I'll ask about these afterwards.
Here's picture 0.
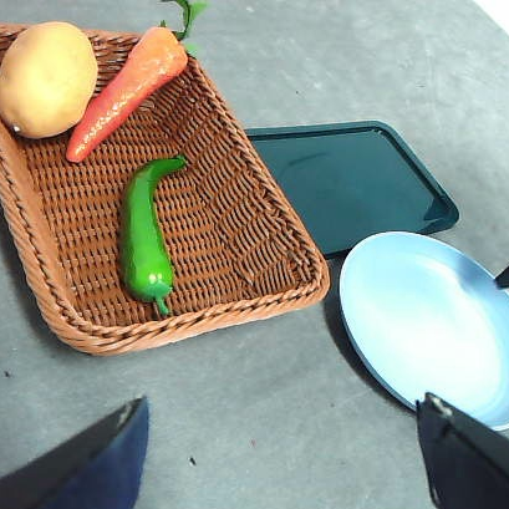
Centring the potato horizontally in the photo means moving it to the right.
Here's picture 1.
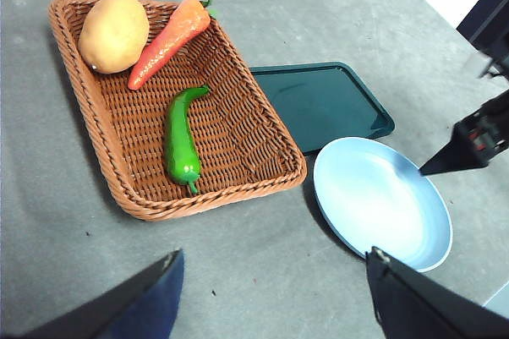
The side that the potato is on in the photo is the left.
